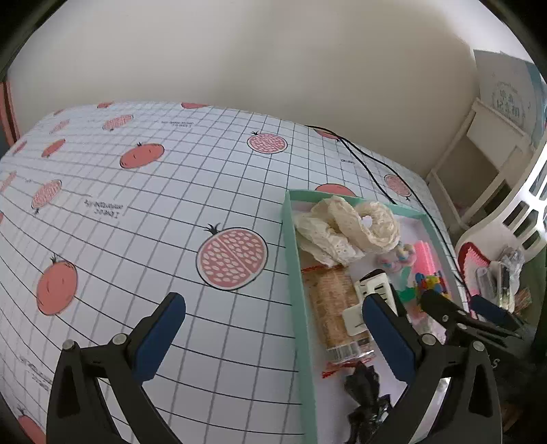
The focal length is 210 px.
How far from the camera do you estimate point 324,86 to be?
0.380 m

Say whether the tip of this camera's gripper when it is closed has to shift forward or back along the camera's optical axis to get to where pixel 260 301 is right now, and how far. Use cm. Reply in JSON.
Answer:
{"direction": "forward", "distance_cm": 4.4}

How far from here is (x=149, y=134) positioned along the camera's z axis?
11.24 inches

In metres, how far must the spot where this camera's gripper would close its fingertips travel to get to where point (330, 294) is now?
0.060

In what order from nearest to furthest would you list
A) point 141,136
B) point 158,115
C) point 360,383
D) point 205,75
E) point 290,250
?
point 360,383, point 290,250, point 141,136, point 158,115, point 205,75

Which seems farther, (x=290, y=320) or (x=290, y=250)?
(x=290, y=250)

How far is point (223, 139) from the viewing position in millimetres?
305

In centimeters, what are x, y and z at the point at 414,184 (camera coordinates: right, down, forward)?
(31.0, -11.0, 37.2)

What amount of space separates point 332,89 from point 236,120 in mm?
237

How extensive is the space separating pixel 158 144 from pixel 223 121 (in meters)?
0.132

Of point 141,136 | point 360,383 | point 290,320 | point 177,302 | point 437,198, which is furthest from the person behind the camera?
point 437,198

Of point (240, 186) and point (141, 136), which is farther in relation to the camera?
point (141, 136)

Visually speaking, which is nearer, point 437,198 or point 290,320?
point 290,320

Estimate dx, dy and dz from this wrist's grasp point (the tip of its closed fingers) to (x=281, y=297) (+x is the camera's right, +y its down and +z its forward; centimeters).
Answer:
(0.9, 2.1, 5.0)

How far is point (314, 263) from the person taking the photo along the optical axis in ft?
0.614

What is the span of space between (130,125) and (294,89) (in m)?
0.362

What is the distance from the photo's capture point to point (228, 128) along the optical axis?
329 millimetres

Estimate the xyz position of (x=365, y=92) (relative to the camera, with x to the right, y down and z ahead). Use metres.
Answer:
(0.215, -0.329, 0.366)

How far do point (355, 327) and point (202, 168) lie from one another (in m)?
0.250

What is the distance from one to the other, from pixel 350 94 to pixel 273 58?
0.634 ft

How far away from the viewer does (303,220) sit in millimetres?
199

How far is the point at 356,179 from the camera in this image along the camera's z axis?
0.316 m

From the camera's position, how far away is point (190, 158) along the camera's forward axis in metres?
0.263

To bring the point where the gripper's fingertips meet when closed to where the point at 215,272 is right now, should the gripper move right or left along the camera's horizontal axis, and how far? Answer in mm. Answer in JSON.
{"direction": "left", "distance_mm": 50}

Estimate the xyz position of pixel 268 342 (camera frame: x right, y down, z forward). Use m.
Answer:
(-0.003, 0.087, 0.156)

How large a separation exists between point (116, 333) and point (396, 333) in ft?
0.640

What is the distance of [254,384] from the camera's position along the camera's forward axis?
0.436 feet
